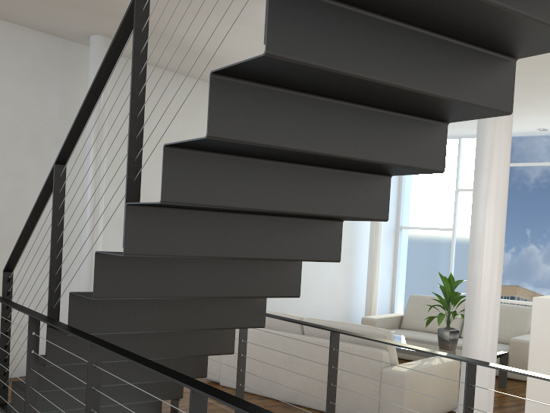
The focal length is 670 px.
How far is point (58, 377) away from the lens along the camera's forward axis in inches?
117

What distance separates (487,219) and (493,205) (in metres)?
0.07

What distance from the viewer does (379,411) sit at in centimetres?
389

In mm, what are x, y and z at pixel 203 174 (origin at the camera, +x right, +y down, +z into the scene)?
(-213, -93, 2016)

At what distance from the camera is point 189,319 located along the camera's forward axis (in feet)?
9.23

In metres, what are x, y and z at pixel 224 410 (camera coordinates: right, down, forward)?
(-0.31, 1.25, 4.03)

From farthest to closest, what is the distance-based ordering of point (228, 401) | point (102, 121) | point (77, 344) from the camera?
point (102, 121), point (77, 344), point (228, 401)

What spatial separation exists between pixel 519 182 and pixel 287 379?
4819 mm

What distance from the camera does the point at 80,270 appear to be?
4.69 m

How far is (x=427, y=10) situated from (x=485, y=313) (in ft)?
5.34

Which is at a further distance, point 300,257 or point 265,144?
point 300,257

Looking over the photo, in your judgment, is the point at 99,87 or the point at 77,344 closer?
the point at 99,87

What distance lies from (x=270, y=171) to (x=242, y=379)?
153 centimetres

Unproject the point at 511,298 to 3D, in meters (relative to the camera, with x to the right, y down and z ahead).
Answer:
(2.79, 1.09, 7.94)

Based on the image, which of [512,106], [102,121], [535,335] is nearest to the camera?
[512,106]

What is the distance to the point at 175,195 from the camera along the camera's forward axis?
6.43 ft

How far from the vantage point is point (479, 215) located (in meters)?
2.96

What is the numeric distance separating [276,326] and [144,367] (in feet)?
8.97

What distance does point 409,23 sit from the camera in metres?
1.81

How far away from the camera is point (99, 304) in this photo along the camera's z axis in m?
2.58

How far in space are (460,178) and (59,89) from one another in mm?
5282

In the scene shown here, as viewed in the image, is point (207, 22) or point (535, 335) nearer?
point (535, 335)

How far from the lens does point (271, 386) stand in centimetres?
439
